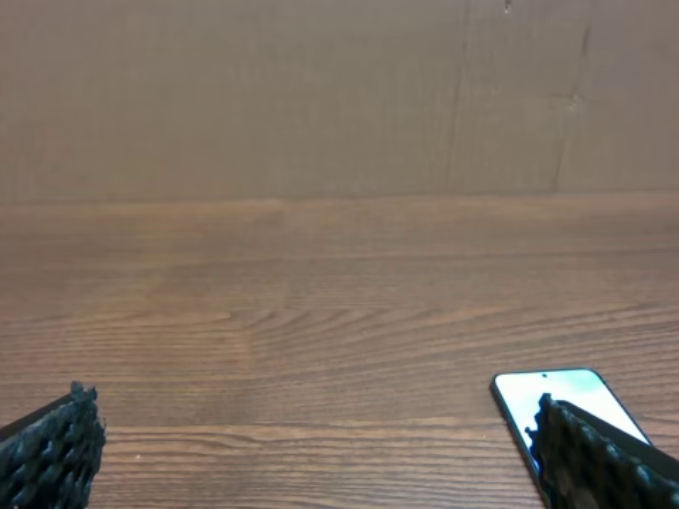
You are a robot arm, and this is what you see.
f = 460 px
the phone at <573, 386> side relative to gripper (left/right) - Right
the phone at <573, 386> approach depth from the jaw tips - 17.0 centimeters
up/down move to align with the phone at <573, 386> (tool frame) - Down 14.5 centimeters
